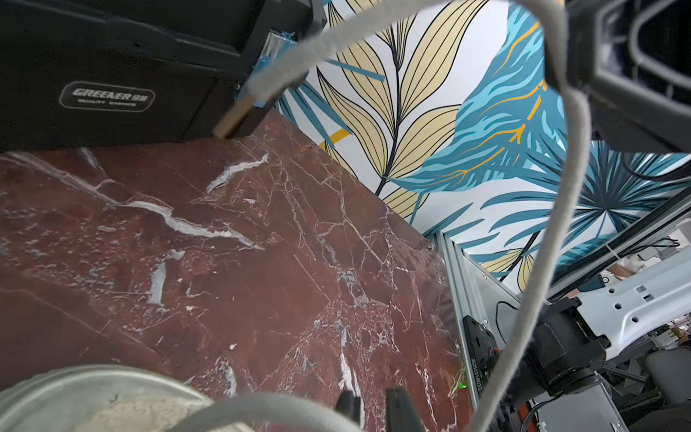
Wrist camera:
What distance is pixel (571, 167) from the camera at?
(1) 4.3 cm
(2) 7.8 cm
2
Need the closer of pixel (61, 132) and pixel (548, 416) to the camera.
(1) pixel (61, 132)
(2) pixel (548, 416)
1
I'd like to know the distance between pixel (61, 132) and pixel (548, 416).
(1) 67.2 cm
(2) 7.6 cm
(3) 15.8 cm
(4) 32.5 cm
1
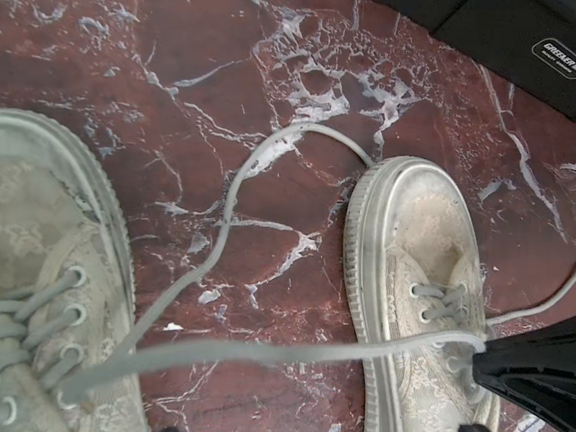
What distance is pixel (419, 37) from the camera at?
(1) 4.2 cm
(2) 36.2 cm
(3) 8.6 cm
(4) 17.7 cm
2
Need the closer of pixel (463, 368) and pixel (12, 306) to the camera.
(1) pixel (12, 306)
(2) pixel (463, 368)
1
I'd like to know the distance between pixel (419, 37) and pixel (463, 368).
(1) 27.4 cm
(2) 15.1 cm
1
